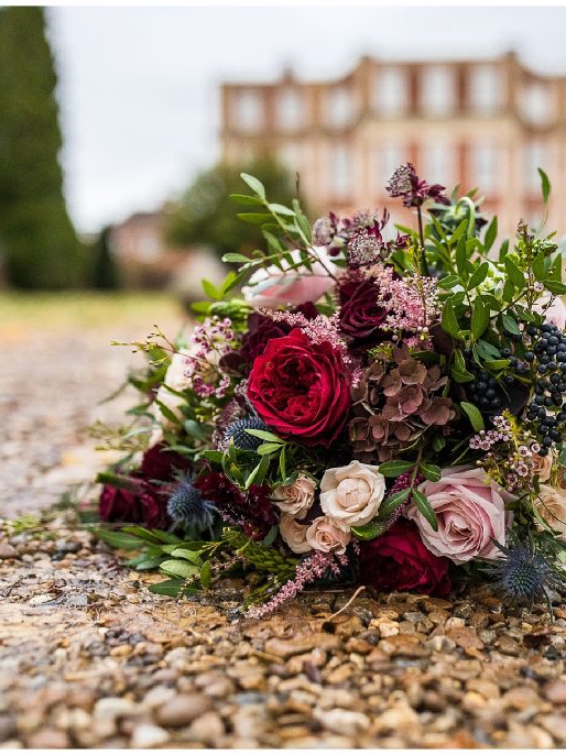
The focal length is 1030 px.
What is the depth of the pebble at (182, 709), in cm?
65.2
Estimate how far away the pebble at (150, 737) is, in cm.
63.3
